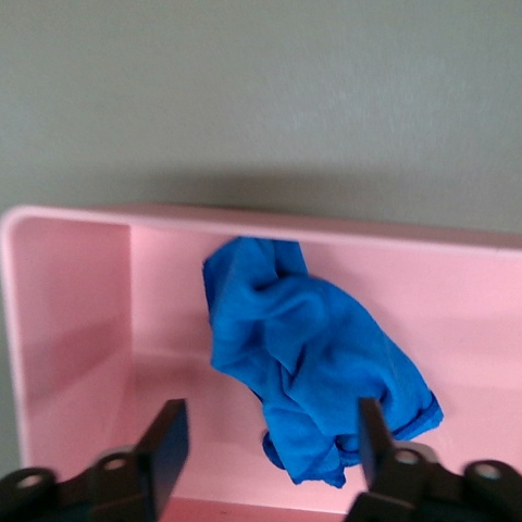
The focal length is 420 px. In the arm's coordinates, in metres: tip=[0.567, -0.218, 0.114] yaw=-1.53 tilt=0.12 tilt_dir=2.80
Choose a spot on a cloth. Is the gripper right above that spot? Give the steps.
Cloth: pixel (290, 336)
Going straight down, the gripper lands at: (284, 341)
Offset right in the picture ≈ 0.003 m
Offset up in the picture ≈ 0.002 m
Picture right, in the arm's axes = (cos(yaw), sin(yaw)) = (cos(-1.53), sin(-1.53)) = (0.041, -0.999)
Picture up, in the arm's axes = (-sin(yaw), cos(yaw)) = (0.999, 0.041)
Move = offset right × picture right + offset up × picture up = 0.003 × (0.041, -0.999) + 0.002 × (0.999, 0.041) = (0.002, -0.003) m
Target = tip + move = (0.567, -0.218) + (0.002, -0.003) = (0.569, -0.221) m
Distance to move = √(0.002² + (-0.003)²) = 0.004 m
Lined up (within 0.02 m)? 0.004 < 0.02, so yes
